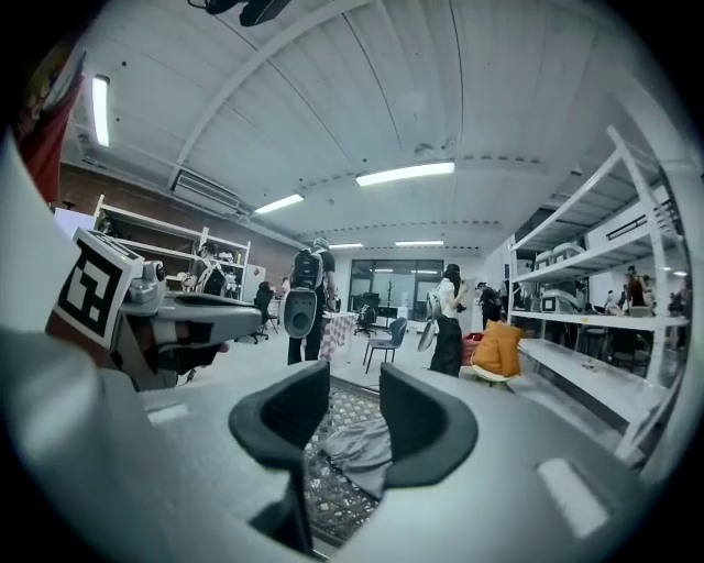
Q: What's the depth to the point at 285,181 (cm)?
A: 253 cm
Q: what is distance of the point at 494,201 to the camera
Measure in cm.
A: 226 cm
Q: Is the point at 377,234 located more distant from the camera compared to the point at 233,211?
A: yes
Q: Camera-wise, the point at 386,345 or the point at 330,319, which is closer?
A: the point at 330,319
Q: What is the depth value of the point at 297,340 (cm)?
A: 172 cm
